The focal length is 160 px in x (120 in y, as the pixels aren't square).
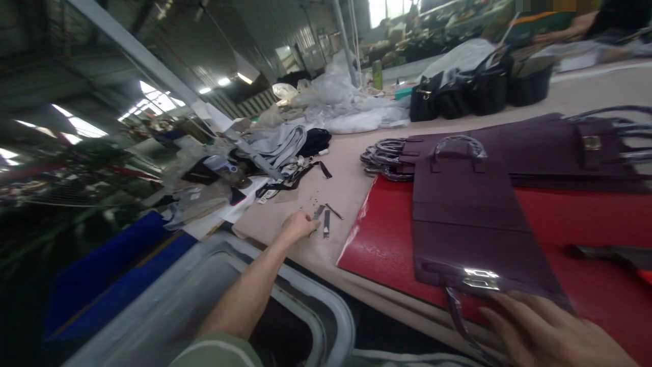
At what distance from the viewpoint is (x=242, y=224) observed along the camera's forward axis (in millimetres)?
599

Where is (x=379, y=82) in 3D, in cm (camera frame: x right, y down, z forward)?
(49.0, -109.0, 130.0)

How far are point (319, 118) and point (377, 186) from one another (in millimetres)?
828

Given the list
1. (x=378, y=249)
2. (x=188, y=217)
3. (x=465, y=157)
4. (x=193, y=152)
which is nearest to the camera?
(x=378, y=249)

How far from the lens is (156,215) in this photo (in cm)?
100.0

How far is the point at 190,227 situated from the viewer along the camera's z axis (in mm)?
643

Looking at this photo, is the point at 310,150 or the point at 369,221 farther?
the point at 310,150

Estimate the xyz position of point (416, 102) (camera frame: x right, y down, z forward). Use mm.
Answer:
(423, -465, 696)

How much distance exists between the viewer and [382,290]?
318 millimetres

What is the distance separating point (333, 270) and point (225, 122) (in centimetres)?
63.1

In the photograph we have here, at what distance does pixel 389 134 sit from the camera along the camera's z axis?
73.7 cm

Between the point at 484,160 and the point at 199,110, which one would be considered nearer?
the point at 484,160

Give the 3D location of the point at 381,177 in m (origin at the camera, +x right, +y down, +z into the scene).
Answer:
(0.203, -0.025, 0.521)

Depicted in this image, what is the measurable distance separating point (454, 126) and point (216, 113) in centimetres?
82.8

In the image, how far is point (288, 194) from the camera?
2.116 feet

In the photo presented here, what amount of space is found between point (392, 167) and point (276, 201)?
17.65 inches

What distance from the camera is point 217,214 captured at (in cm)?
63.6

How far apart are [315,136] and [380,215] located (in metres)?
0.637

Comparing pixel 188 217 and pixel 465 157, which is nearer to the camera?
pixel 465 157

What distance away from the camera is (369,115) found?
820 mm

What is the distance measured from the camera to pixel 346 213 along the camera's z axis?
48.3 centimetres

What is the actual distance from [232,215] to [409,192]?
632mm

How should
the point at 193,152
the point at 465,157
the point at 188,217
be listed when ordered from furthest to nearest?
the point at 193,152 → the point at 188,217 → the point at 465,157
